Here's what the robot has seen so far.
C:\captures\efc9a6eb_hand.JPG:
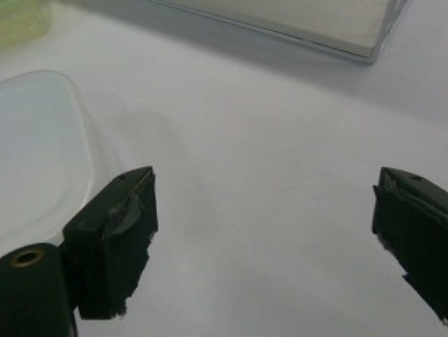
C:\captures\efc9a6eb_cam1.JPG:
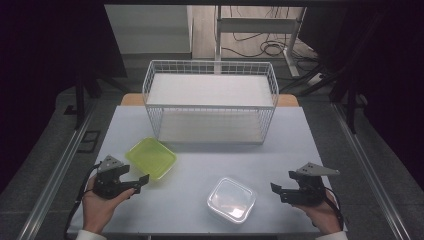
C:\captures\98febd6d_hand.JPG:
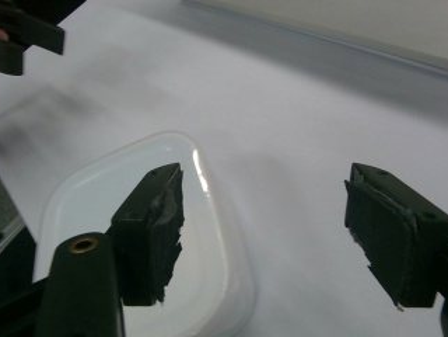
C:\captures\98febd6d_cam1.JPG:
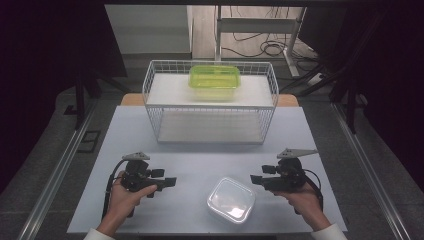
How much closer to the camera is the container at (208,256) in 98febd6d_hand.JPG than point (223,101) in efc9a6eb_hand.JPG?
0.100m

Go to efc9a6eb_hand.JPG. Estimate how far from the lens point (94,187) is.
0.145m

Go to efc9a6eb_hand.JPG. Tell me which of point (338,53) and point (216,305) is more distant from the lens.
Point (338,53)

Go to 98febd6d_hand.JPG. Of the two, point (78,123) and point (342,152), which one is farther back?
Point (78,123)

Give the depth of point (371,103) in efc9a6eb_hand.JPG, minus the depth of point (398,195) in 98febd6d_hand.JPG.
0.146m

